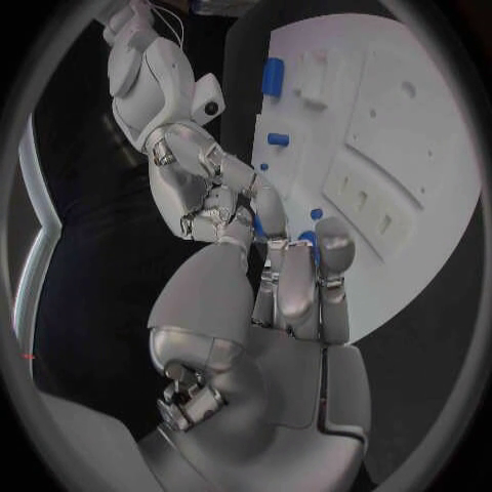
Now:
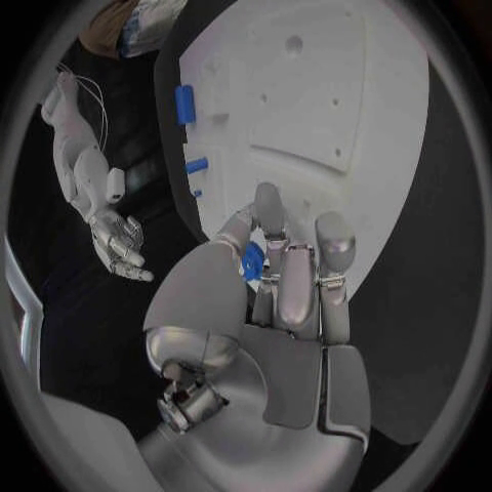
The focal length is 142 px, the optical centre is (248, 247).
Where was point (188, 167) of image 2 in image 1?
[268, 138]
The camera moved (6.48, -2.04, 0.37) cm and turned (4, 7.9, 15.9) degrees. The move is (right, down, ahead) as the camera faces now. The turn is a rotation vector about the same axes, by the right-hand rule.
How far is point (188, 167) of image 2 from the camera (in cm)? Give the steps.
Match in image 1: (268, 138)
Lens distortion: too large to triangulate
Depth ~ 20.5 cm
